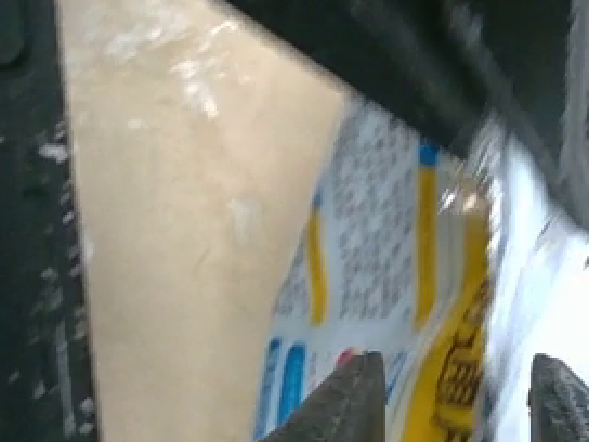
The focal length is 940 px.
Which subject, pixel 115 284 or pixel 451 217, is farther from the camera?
pixel 115 284

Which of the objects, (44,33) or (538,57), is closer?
(538,57)

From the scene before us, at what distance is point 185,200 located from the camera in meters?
0.430

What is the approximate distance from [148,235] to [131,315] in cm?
3.6

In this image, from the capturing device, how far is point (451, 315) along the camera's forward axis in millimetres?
203

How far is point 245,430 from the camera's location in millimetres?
416

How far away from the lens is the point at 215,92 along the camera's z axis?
436mm

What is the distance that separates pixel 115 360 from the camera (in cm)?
42.1

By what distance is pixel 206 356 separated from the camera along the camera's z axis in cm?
42.1

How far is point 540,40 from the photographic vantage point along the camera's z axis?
0.400 feet

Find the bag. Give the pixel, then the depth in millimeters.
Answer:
[440, 271], 214 millimeters

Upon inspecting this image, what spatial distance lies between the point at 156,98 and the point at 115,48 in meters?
0.028

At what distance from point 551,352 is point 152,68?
12.06 inches

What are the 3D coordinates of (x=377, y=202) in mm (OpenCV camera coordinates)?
(23, -5, 248)

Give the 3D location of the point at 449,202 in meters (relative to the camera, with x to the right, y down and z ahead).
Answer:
(0.036, -0.004, 0.215)

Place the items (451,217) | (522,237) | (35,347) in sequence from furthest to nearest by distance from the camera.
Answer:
(35,347) > (451,217) > (522,237)

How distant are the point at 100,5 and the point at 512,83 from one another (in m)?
0.342

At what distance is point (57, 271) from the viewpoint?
424mm
